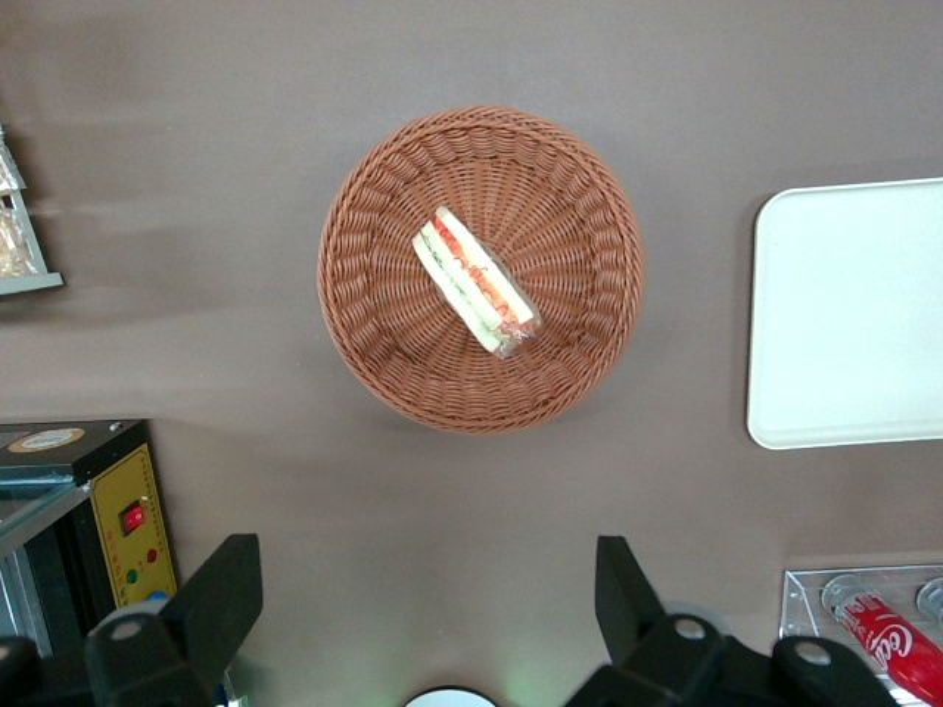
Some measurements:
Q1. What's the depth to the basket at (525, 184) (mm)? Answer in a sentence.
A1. Relative to the camera, the basket at (525, 184) sits at a depth of 535 mm.

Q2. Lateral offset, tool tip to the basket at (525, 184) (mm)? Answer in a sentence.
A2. In the left-right direction, the basket at (525, 184) is displaced from the claw by 61 mm right.

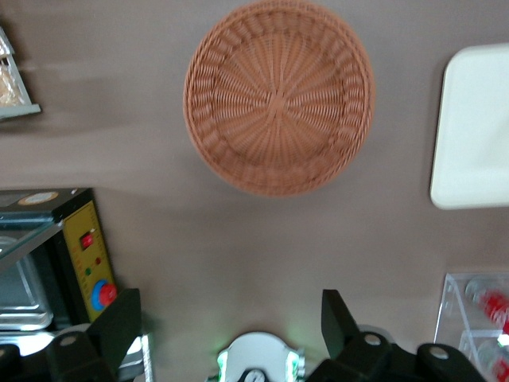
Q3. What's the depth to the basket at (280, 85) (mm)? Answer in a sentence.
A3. Relative to the camera, the basket at (280, 85) sits at a depth of 503 mm.

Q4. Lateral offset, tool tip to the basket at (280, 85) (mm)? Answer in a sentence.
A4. In the left-right direction, the basket at (280, 85) is displaced from the claw by 53 mm right.

